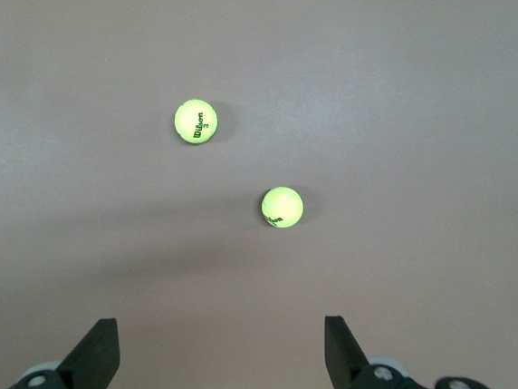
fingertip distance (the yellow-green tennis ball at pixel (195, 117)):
42 cm.
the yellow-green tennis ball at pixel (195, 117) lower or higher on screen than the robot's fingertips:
Higher.
